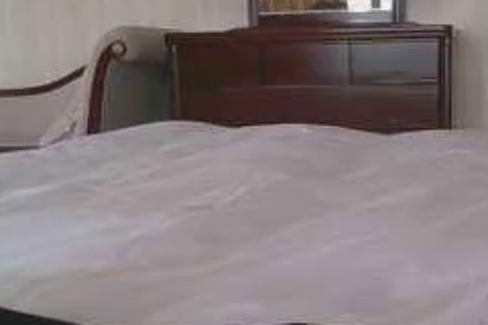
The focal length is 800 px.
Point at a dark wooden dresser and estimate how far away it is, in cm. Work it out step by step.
Location: (358, 76)
Endpoints: (173, 74), (449, 79)
Apparent size = √((449 - 173)² + (79 - 74)²) = 276 px
True size ≈ 113.8 cm
Depth = focal length × true size / apparent size = 800 × 113.8 / 276 = 329.9 cm
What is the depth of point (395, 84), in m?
3.152
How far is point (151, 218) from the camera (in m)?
0.779
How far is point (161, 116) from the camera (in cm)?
347.9
